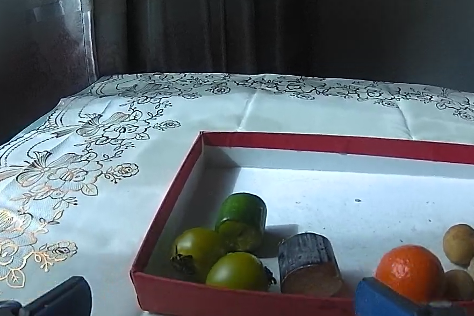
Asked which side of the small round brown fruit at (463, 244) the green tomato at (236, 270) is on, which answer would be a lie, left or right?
right
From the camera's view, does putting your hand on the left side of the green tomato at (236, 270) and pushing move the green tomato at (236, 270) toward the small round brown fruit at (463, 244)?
yes
